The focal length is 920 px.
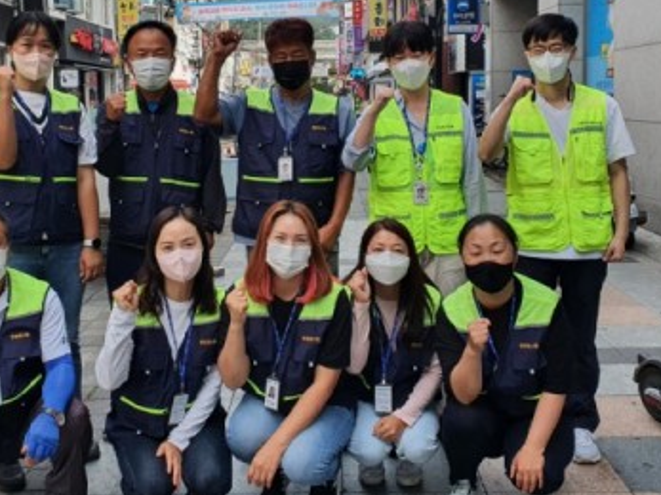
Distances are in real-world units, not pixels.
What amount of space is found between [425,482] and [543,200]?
121 cm

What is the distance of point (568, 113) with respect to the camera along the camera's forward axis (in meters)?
3.77

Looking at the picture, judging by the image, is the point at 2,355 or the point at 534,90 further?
the point at 534,90

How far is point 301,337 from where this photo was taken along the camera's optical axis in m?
3.25

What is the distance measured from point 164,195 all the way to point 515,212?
147 cm

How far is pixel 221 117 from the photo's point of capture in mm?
3885

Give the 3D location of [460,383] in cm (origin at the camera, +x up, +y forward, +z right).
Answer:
(-46, 320, 44)

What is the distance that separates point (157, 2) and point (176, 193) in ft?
134

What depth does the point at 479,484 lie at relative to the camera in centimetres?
357

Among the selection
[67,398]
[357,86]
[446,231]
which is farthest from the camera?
[357,86]

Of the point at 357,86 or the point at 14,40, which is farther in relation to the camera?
the point at 357,86

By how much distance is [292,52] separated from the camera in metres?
3.71

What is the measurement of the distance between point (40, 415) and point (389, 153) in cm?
169

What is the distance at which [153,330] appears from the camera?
3236mm

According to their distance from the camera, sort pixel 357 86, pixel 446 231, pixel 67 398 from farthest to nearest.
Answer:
pixel 357 86 > pixel 446 231 > pixel 67 398

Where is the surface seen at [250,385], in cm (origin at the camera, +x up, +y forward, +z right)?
(-50, 334, -29)

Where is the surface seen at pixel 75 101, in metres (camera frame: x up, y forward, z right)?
(0.61, 3.76, -1.07)

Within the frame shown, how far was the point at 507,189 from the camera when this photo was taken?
13.0ft

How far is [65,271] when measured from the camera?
383cm

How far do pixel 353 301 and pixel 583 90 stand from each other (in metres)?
1.38

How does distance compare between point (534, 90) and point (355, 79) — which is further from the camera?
point (355, 79)

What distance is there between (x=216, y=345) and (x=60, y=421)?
59cm

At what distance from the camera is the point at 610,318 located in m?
6.26
